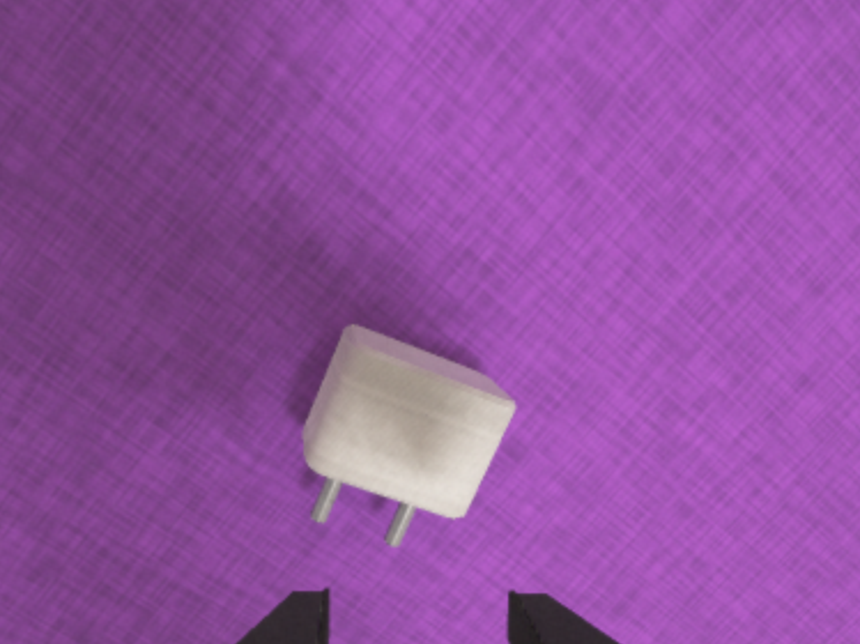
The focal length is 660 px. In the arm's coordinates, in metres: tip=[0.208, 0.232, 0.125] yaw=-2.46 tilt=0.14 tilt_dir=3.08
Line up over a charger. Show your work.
Charger: pixel (403, 428)
Spot straight below the gripper: (381, 492)
Error right in the picture ≈ 0.004 m
Error up in the picture ≈ 0.015 m
Picture right, in the arm's axes = (cos(yaw), sin(yaw)) = (cos(-2.46), sin(-2.46)) = (-0.777, -0.630)
Picture up, in the arm's axes = (-sin(yaw), cos(yaw)) = (0.630, -0.777)
Move = error right × picture right + error up × picture up = 0.004 × (-0.777, -0.630) + 0.015 × (0.630, -0.777) = (0.006, -0.014) m
Goal = tip + move = (0.208, 0.232) + (0.006, -0.014) = (0.214, 0.218) m
Distance to move = √(0.006² + (-0.014)²) = 0.015 m
Lined up before moving (within 0.02 m)? 0.015 < 0.02, so yes
